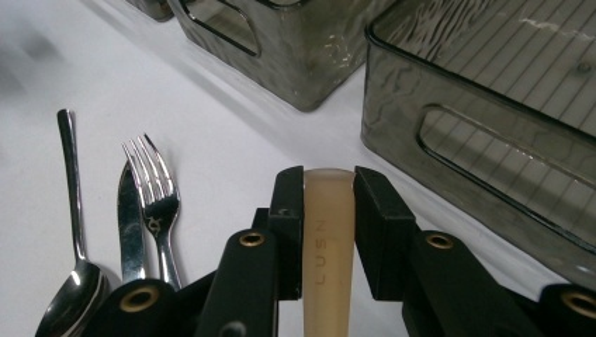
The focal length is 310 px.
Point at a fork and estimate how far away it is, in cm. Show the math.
Position in the image: (153, 181)
Edges: (142, 217), (178, 207)
Apparent size = sqrt((178 - 142)^2 + (217 - 207)^2) = 37 px
Real size ≈ 2.3 cm
Distance from the camera = focal length * real size / apparent size = 310 * 2.3 / 37 = 19.3 cm
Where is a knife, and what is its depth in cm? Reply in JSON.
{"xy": [130, 214], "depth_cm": 18.4}
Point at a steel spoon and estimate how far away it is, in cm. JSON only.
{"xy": [83, 291], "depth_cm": 15.2}
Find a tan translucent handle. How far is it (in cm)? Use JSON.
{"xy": [328, 249], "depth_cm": 8.3}
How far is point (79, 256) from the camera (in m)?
0.179
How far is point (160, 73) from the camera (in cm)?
25.0
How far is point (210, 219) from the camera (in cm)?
17.7
